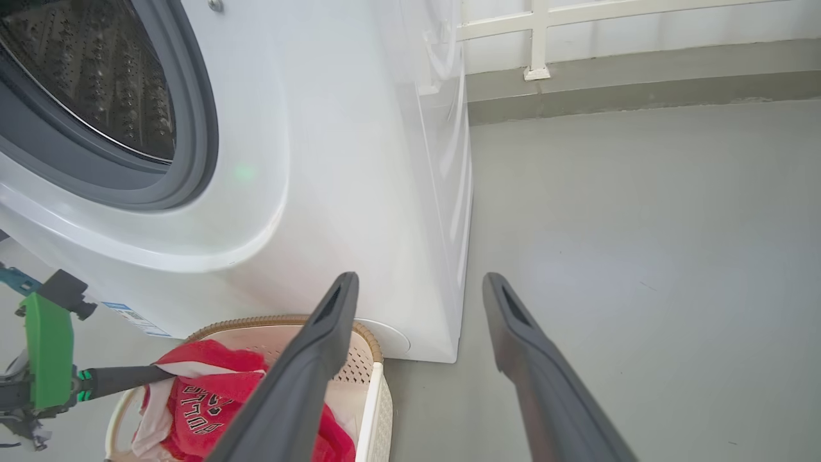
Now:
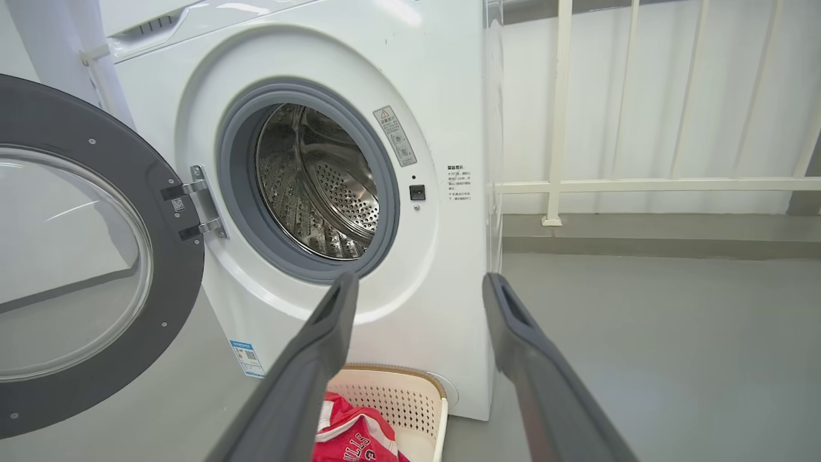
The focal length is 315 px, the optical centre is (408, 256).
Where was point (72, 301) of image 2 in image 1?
out of view
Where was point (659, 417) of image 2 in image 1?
[684, 328]
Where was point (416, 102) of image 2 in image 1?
out of view
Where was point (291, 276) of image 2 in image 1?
[105, 203]
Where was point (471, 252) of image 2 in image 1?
[365, 101]
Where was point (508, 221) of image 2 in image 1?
[479, 81]
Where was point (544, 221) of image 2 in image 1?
[527, 73]
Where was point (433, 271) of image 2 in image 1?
[306, 160]
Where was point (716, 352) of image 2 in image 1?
[753, 228]
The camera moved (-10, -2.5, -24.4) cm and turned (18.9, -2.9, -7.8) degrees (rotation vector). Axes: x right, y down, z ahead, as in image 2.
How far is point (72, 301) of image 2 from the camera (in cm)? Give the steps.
Match in image 1: out of view, so can't triangulate
Depth ≈ 43.2 cm
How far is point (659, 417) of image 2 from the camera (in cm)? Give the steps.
Match in image 1: (684, 328)
Lens distortion: too large to triangulate
Depth ≈ 60.4 cm
